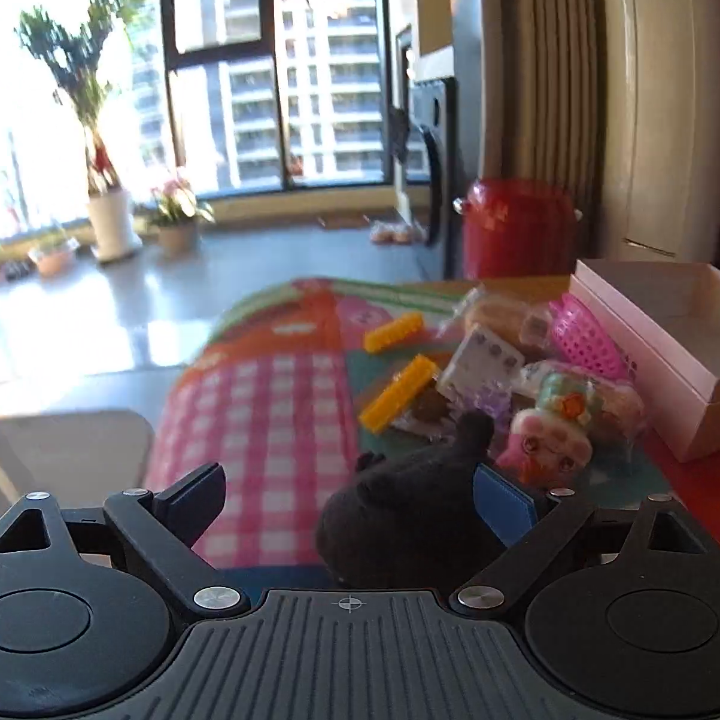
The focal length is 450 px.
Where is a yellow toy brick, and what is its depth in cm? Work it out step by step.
Position in the image: (422, 371)
Endpoints: (365, 428), (432, 360)
Size in the image = √((432 − 365)² + (428 − 360)²) = 95 px
Physical size ≈ 6.5 cm
Distance from the camera = focal length × physical size ÷ size in the image = 450 × 6.5 ÷ 95 = 30.8 cm
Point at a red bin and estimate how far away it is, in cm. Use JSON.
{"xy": [518, 225], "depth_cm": 90.3}
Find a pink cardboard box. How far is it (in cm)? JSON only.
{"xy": [704, 339], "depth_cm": 37.4}
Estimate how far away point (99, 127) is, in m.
2.128
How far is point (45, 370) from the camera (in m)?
1.459
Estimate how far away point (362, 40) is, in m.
2.325
